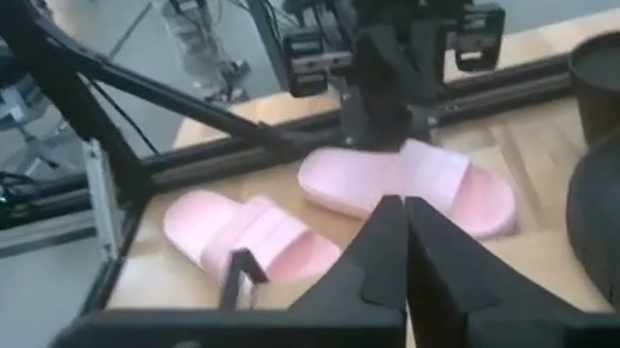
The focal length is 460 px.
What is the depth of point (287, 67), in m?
0.36
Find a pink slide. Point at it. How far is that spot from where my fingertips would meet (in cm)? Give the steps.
Where the fingertips would meet: pixel (403, 231), depth ~ 10.9 cm
Pink slide: pixel (347, 176), depth ~ 50.6 cm
Ahead = object depth - fingertip depth = 50.6 - 10.9 = 39.7 cm
Right of the fingertips ~ -2.3 cm
Down from the fingertips ~ 0.7 cm
Total distance = sqrt(ahead**2 + right**2 + down**2) = sqrt(39.7**2 + (-2.3)**2 + 0.7**2) = 39.8 cm
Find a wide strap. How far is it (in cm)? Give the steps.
Pixel: (434, 167)
Edge pixels: (399, 161), (459, 186)
Apparent size = sqrt((459 - 399)**2 + (186 - 161)**2) = 65 px
Real size ~ 6.8 cm
Distance = focal length * real size / apparent size = 460 * 6.8 / 65 = 48.1 cm
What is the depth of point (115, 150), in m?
0.59
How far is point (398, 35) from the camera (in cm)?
36.2
